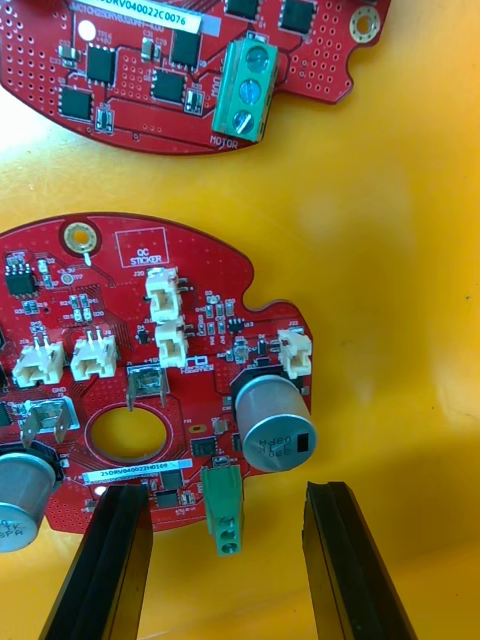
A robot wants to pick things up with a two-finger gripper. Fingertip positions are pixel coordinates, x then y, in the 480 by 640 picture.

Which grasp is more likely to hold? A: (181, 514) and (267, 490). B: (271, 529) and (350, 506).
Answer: A

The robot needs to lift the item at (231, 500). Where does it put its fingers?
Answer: [[161, 504], [275, 495]]

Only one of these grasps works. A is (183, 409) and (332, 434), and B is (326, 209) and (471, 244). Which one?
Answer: A

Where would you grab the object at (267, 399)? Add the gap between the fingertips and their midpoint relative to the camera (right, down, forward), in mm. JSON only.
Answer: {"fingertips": [[190, 310], [333, 465]], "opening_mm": 61, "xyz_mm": [10, 21, 93]}

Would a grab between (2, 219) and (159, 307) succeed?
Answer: No

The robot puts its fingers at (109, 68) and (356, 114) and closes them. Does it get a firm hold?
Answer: Yes

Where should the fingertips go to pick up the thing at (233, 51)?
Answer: [[159, 73], [313, 115]]

